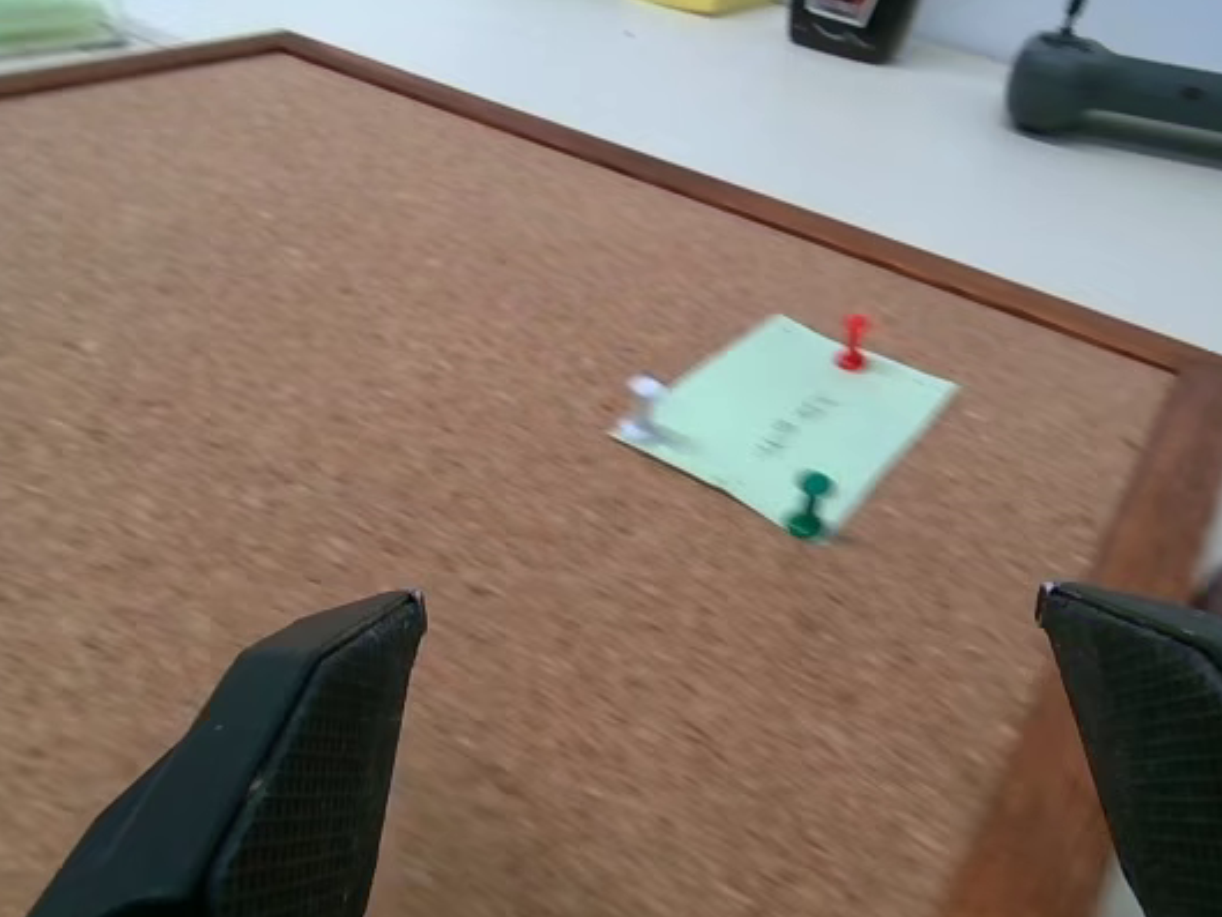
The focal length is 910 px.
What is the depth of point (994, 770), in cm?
13.7
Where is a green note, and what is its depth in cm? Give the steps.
Location: (763, 414)
Edges: (699, 365), (889, 466)
Size in pixels = √((889 − 699)² + (466 − 365)²) = 215 px
Physical size ≈ 5.1 cm
Depth = focal length × physical size ÷ size in pixels = 910 × 5.1 ÷ 215 = 21.6 cm
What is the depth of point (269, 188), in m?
0.264
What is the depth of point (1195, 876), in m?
0.075
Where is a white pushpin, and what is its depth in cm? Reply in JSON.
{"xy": [645, 386], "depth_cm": 20.5}
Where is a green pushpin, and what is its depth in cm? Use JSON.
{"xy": [805, 523], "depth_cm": 17.3}
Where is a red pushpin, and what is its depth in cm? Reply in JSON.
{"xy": [851, 361], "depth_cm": 22.5}
